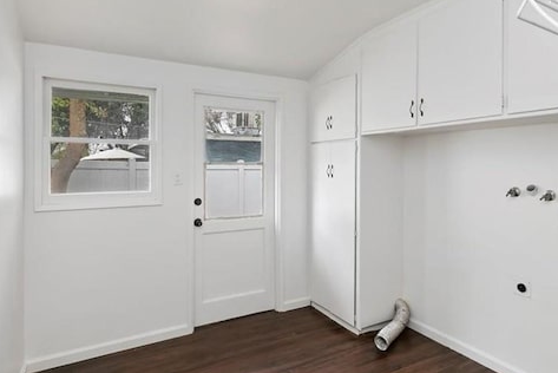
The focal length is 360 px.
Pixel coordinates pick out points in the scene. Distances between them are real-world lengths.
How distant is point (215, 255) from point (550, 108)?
2.67 metres

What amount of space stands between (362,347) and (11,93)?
9.36 feet

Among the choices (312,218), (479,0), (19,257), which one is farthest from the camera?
(312,218)

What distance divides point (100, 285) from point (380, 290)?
2.18 m

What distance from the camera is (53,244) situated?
2.64 m

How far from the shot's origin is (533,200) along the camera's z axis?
7.12 ft

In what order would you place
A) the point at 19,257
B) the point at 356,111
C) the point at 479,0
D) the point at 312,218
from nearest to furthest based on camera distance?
the point at 479,0
the point at 19,257
the point at 356,111
the point at 312,218

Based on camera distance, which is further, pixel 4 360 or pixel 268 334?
pixel 268 334

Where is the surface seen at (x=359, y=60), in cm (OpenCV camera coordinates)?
(66, -103, 289)

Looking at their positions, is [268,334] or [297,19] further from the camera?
[268,334]

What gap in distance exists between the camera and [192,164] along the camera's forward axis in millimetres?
3078

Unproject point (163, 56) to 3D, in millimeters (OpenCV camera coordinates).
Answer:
(-907, -1030, 2852)

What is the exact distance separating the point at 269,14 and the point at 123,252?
206 cm

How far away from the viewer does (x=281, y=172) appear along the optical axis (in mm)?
3444

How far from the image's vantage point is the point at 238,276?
134 inches

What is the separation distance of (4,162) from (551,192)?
3025mm

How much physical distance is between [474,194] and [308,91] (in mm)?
1792

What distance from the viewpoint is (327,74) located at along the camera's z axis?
328 cm

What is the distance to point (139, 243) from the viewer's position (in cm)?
291

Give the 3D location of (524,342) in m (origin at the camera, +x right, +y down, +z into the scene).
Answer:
(1.54, 0.98, 2.27)

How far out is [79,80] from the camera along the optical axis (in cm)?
268

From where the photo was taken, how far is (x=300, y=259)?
361 cm
